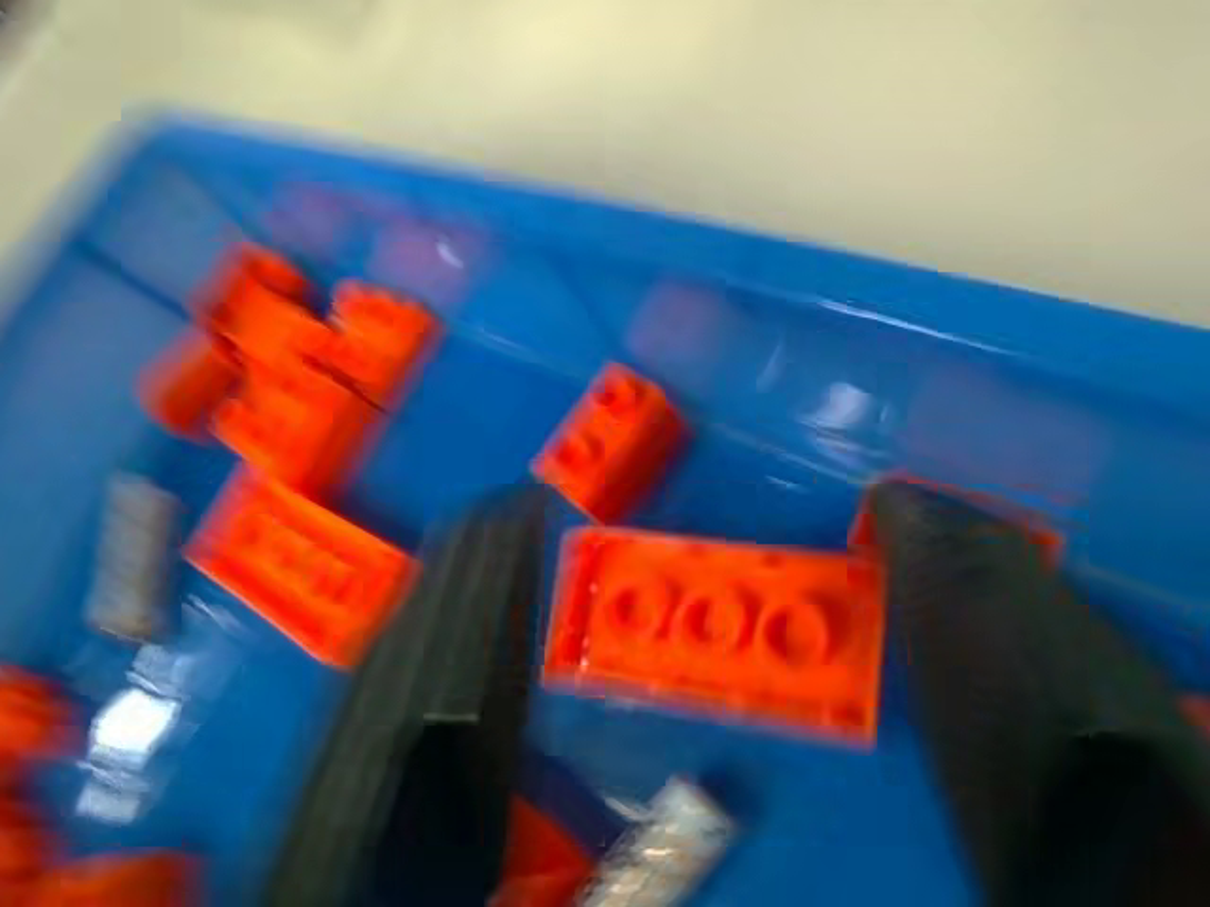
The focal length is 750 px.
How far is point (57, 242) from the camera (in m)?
0.217
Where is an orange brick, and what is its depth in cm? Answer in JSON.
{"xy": [717, 630], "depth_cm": 11.7}
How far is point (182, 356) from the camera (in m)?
0.232
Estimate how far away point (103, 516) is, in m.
0.239
